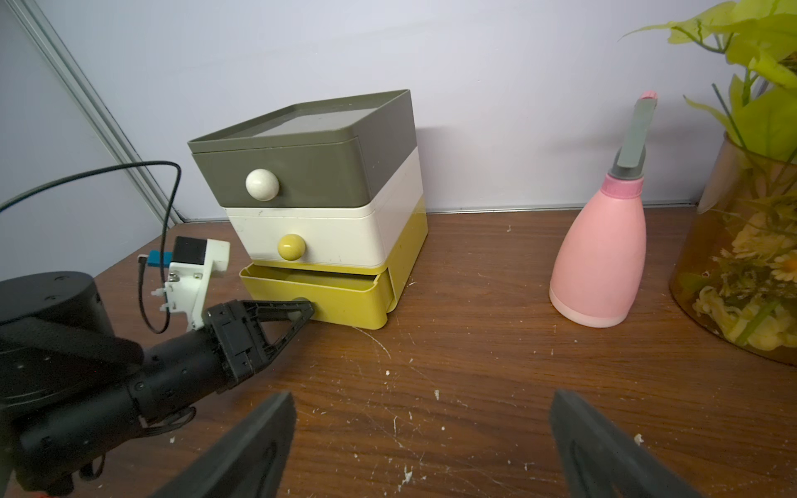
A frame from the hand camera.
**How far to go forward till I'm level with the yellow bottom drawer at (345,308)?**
approximately 21.2 cm

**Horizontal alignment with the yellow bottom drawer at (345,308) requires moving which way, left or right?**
left

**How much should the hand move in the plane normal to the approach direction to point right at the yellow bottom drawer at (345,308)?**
left: 8.4 cm; down: 12.3 cm

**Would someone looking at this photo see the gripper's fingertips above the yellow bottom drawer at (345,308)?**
no

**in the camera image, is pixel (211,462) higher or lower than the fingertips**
lower

